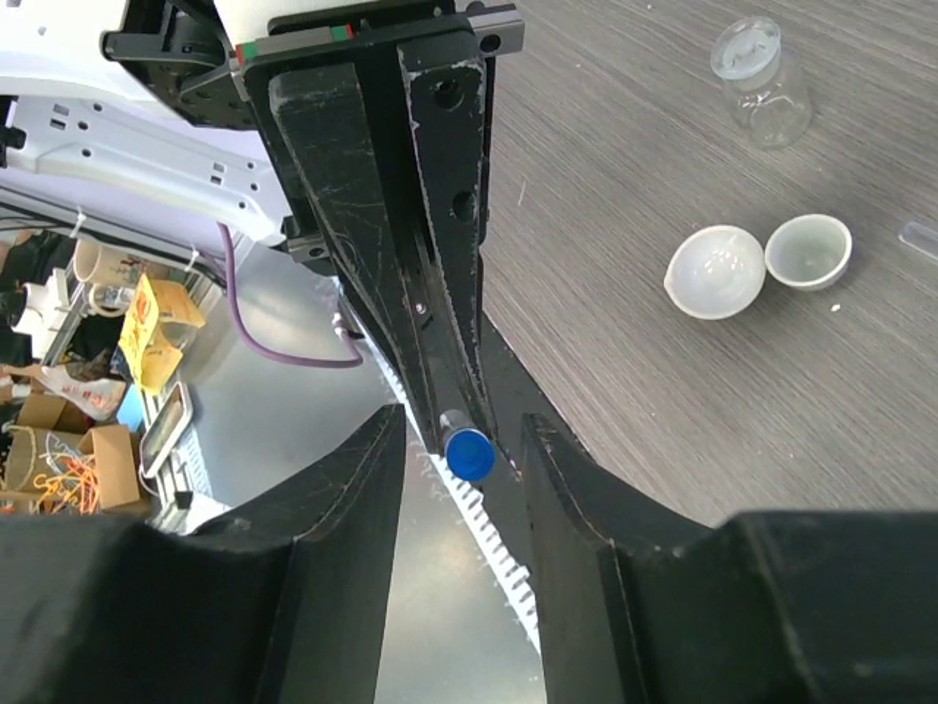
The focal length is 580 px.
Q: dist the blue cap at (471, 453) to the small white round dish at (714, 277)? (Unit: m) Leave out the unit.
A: 0.305
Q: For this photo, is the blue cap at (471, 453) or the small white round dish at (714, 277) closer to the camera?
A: blue cap
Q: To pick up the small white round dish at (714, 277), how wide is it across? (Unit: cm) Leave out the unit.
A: 6.4
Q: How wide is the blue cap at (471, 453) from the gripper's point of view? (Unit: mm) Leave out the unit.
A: 13
